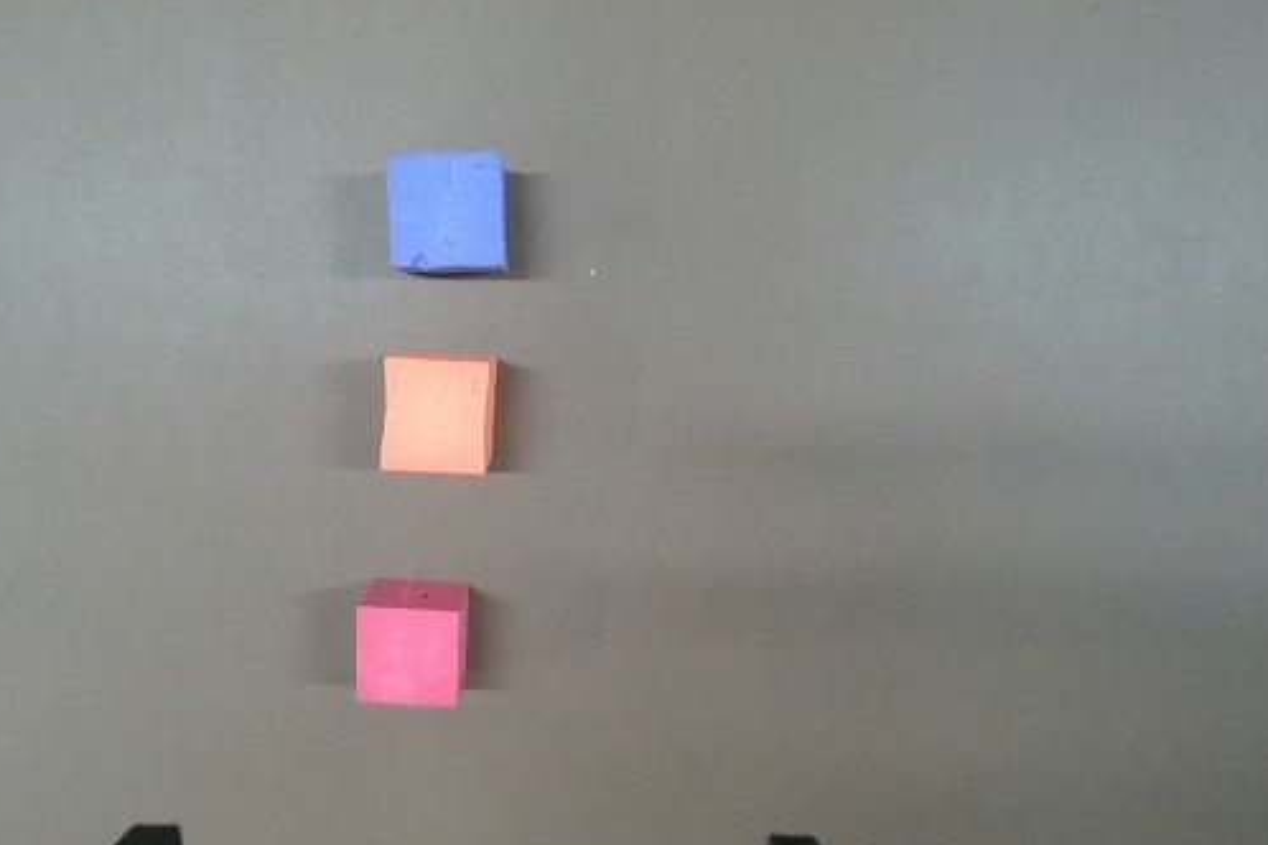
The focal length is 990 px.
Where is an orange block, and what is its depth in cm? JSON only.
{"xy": [436, 398], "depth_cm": 55.1}
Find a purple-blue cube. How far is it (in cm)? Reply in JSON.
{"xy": [446, 199], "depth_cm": 52.4}
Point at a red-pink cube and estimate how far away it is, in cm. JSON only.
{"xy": [408, 619], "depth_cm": 57.2}
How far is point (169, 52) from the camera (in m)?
0.566
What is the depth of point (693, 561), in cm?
62.2
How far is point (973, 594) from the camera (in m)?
0.626
